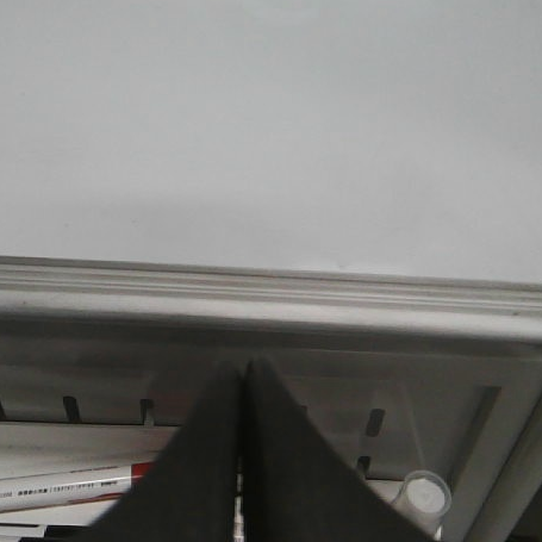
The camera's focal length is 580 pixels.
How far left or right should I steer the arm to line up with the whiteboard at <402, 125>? 0.053 m right
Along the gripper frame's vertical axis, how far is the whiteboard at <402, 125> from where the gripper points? 0.039 m up
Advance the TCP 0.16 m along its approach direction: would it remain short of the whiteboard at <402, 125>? no
